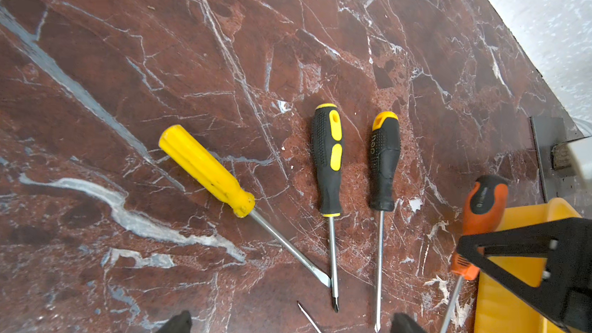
- Panning which way, left or right, would be a mistake if you want the orange-and-black-handled screwdriver at [487, 198] centred in the shot?
- left
- To crop this photo so the yellow-handled screwdriver at [327, 133] stays in but the orange-and-black-handled screwdriver at [487, 198] is cut off, which side should I trim from, left or right?
- right
- If this photo were rotated 180 degrees, which would then sit nearer the top edge, the orange-and-black-handled screwdriver at [487, 198] or the yellow-handled screwdriver at [327, 133]?
- the orange-and-black-handled screwdriver
